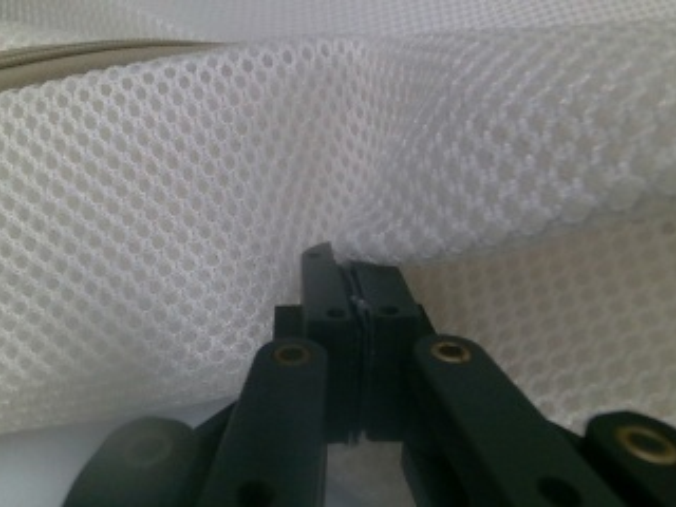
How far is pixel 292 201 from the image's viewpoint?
100mm

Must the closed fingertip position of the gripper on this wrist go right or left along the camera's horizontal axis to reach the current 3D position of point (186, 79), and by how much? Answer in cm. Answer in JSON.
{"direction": "left", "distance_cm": 2.9}

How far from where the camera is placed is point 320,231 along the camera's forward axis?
10.5cm

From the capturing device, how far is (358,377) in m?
0.078

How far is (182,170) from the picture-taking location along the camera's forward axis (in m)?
0.090

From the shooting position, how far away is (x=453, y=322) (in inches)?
3.76

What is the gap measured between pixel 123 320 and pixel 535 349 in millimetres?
82

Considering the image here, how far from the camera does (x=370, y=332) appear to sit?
7.7cm

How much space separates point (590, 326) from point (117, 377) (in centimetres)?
9.4

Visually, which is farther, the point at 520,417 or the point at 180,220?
the point at 180,220

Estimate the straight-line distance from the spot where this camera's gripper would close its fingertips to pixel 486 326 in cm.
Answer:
3.6

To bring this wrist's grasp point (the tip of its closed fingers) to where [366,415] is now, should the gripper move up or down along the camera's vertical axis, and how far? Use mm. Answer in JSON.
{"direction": "down", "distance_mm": 21}

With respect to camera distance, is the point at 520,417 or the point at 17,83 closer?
the point at 520,417

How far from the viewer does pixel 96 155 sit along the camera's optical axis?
85mm

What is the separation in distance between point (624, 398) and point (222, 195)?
86mm

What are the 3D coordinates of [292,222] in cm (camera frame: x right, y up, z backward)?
(-1.0, 0.7, -10.1)

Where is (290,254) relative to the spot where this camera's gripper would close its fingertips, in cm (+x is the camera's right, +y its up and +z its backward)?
(-1.0, 0.6, 1.0)

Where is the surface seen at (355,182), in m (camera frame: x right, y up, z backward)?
(0.004, 0.016, -0.103)

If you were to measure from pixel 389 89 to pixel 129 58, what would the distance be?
0.052 meters

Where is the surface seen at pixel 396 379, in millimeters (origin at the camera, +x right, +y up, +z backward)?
(10, -21, -78)

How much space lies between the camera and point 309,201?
0.101 m

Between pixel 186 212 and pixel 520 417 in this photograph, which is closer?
pixel 520 417

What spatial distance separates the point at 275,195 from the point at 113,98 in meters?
0.037

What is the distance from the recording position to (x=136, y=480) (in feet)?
0.155

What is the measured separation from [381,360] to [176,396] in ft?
0.159
